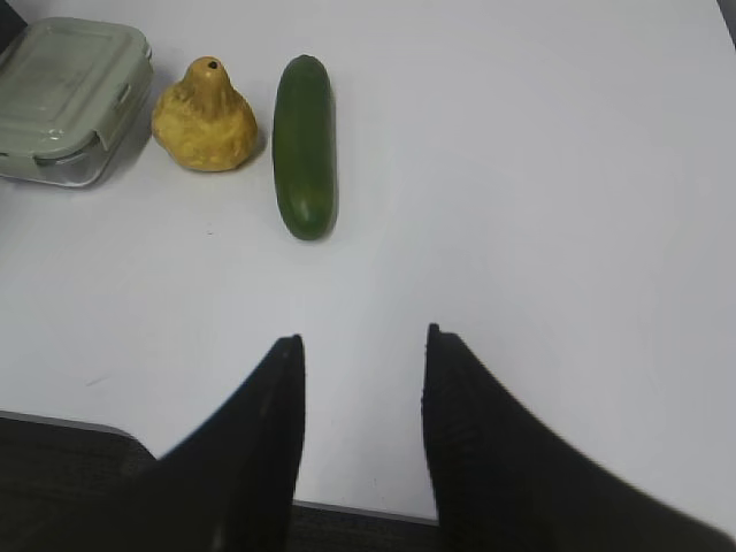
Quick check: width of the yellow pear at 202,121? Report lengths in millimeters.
64 millimeters
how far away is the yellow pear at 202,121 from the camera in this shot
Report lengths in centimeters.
38.9 centimeters
